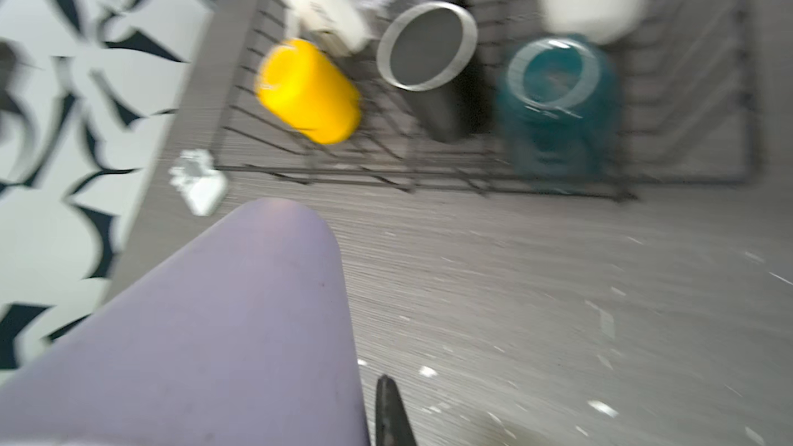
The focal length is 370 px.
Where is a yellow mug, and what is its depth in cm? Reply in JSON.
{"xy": [301, 87], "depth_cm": 38.3}
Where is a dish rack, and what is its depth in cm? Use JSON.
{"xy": [684, 61], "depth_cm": 32.6}
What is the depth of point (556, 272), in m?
0.32
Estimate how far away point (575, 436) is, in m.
0.28
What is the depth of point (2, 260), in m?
0.59
